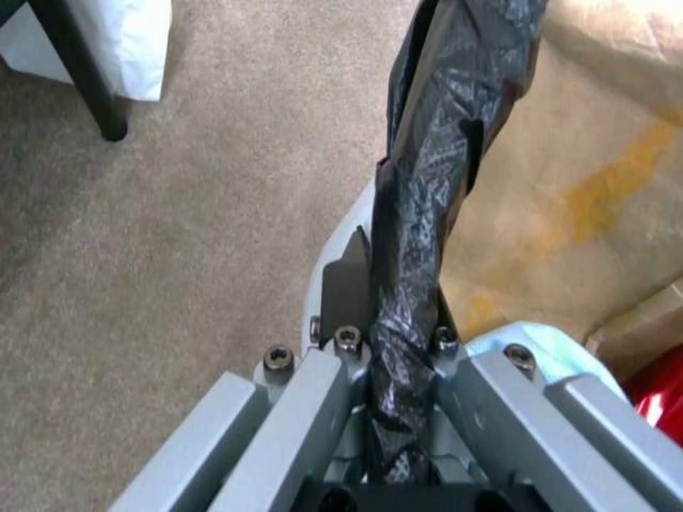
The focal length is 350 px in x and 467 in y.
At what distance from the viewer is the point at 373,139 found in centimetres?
48.6

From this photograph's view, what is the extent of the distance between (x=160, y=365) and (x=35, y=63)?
253 mm

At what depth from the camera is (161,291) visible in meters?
0.375

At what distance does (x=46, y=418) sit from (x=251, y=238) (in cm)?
23.4

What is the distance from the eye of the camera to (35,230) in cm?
34.7

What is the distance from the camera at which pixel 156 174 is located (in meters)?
0.392

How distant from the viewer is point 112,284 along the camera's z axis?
0.361 metres

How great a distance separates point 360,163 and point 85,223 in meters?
0.323

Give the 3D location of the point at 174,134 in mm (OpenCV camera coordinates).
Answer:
(-194, -106, 404)

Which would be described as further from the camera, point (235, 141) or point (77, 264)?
point (235, 141)

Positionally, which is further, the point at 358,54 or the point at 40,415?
the point at 358,54

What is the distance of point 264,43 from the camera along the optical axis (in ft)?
1.499

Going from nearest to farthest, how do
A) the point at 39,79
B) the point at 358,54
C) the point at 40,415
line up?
the point at 40,415, the point at 39,79, the point at 358,54

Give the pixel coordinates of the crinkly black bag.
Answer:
(434,143)

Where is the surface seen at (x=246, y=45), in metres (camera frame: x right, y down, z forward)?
(-0.122, -0.203, 0.449)

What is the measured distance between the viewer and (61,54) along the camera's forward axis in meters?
0.281

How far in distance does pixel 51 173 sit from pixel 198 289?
17.2 centimetres

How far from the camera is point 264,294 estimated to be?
40.8 cm
